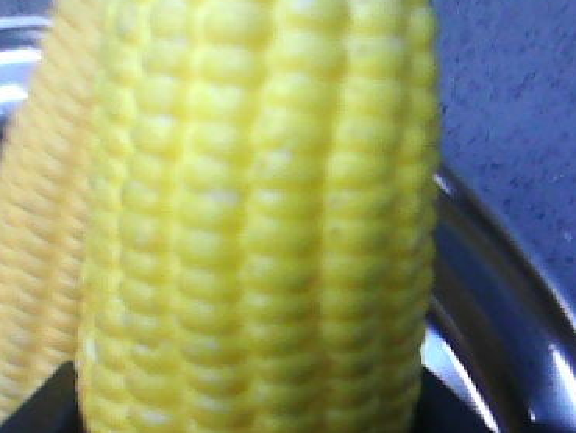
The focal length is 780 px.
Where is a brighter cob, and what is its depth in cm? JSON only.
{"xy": [256, 268], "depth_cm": 8.2}
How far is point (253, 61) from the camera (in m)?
0.079
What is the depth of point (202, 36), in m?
0.080
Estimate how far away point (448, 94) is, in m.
0.305
